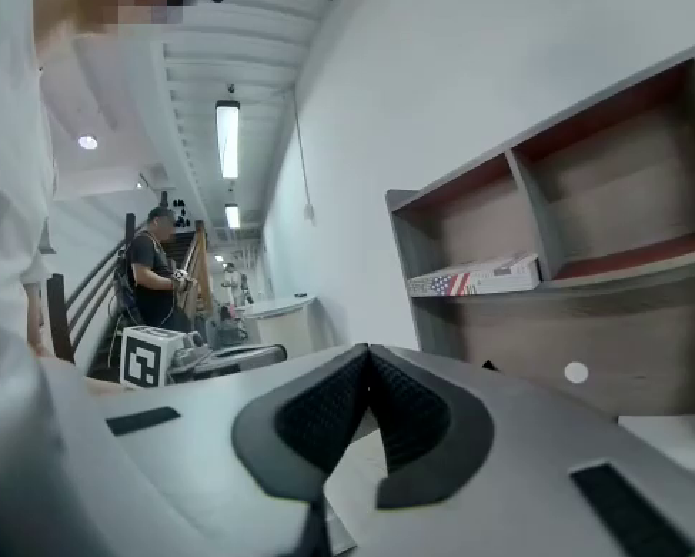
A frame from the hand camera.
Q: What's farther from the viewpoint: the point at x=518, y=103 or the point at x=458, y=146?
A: the point at x=458, y=146
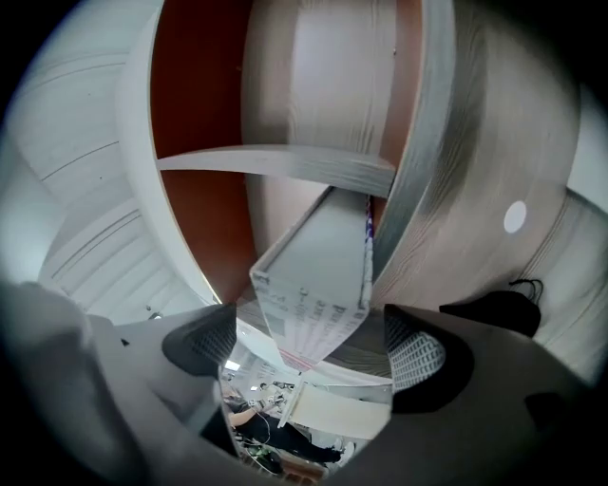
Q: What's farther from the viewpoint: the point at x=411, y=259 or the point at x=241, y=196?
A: the point at x=241, y=196
